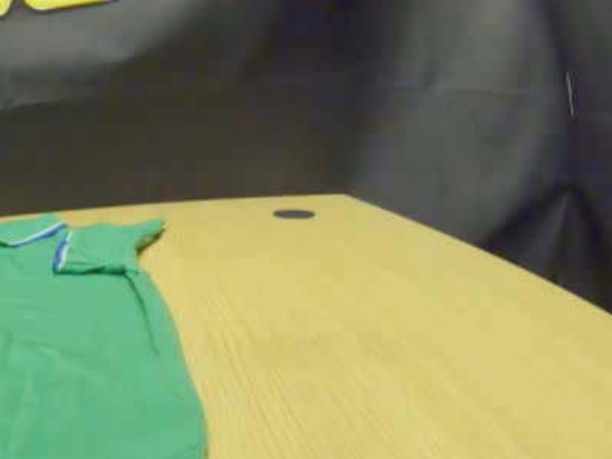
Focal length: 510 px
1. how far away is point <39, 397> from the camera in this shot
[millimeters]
Roughly 212 millimeters from the viewpoint.
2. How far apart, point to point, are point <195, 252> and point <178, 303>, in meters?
Close to 0.135 meters.
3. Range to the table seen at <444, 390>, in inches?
The table seen at <444, 390> sits about 10.4 inches away.
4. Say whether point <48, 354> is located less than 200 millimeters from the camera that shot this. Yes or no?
No.
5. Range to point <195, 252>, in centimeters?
The depth is 48.7 centimeters.
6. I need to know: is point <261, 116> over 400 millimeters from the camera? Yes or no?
Yes.
